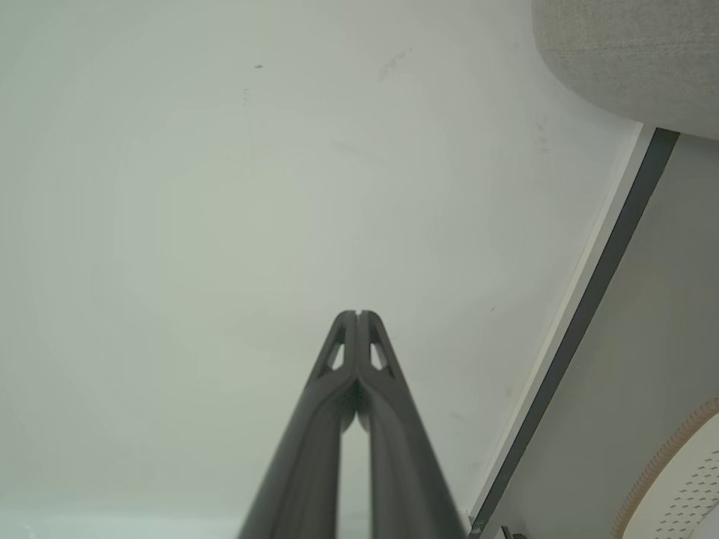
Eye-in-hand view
Estimate depth: point <645, 514>.
[A] 743 millimeters
[B] 524 millimeters
[C] 370 millimeters
Answer: C
Determine the distance from point <268, 320> to point <278, 413>.
[A] 493 millimeters
[B] 228 millimeters
Answer: B
whats closer to the camera point <268, 320> or point <176, 119>
[A] point <268, 320>
[B] point <176, 119>
Answer: B
Report the point-to-point distance between point <176, 119> and point <586, 192>.
[A] 599 millimeters
[B] 305 millimeters
Answer: A
What depth does the camera see point <278, 413> at?
[A] 724 millimeters
[B] 424 millimeters
Answer: A
Check the photo: how much farther is point <69, 461> than point <586, 192>?
[A] 355 millimeters
[B] 186 millimeters
Answer: B
How far does the camera sit from point <210, 167>?
[A] 361 millimeters
[B] 515 millimeters
Answer: B
Distance from point <210, 167> to point <645, 514>?
[A] 1466 millimeters
[B] 3116 millimeters
[C] 690 millimeters
[D] 324 millimeters
Answer: C
